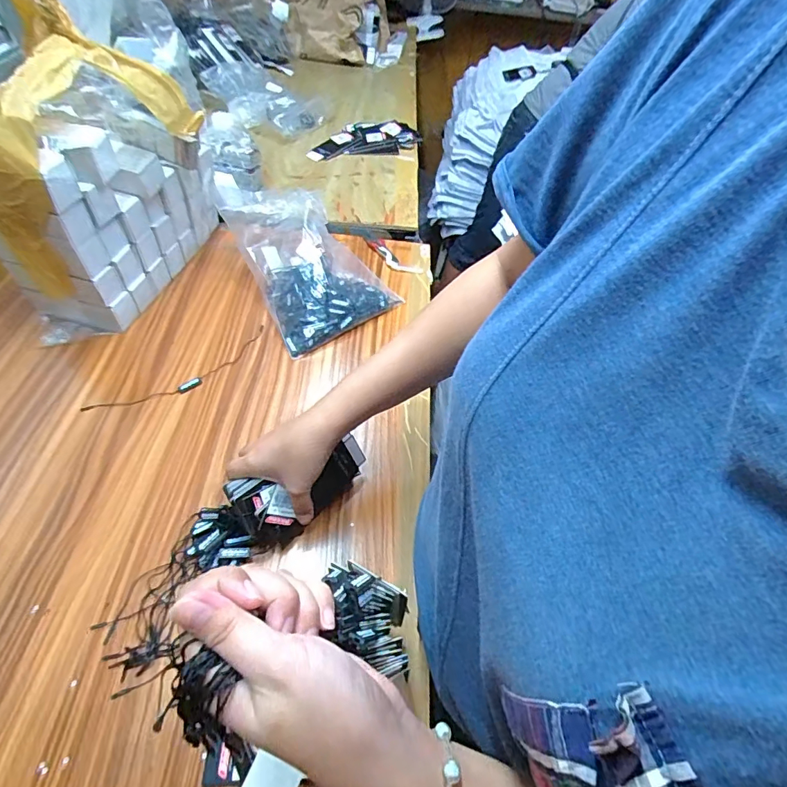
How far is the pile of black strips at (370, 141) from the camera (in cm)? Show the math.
Endpoints: (307, 152), (421, 141)
Physical size: about 24.8 cm
Size in pixels = sqrt((421 - 307)^2 + (152 - 141)^2) = 115 px
Focal length: about 450 px
Distance from the camera = focal length * physical size / size in pixels = 450 * 24.8 / 115 = 97.0 cm
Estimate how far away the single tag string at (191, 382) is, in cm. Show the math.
Endpoints: (81, 412), (264, 329)
Physical size: about 25.1 cm
Size in pixels = sqrt((264 - 81)^2 + (412 - 329)^2) = 201 px
Distance from the camera = focal length * physical size / size in pixels = 450 * 25.1 / 201 = 56.2 cm
